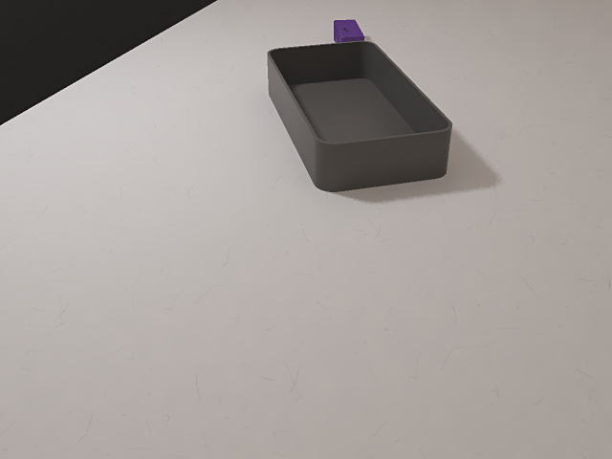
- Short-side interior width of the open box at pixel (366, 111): 4.7 inches
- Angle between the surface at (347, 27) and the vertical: 90 degrees
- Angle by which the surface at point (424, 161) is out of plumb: 0 degrees
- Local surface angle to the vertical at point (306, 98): 90 degrees
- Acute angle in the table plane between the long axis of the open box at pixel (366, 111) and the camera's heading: 14 degrees
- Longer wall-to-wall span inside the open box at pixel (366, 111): 9.2 inches
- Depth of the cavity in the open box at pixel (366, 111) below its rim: 1.7 inches
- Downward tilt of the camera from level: 34 degrees
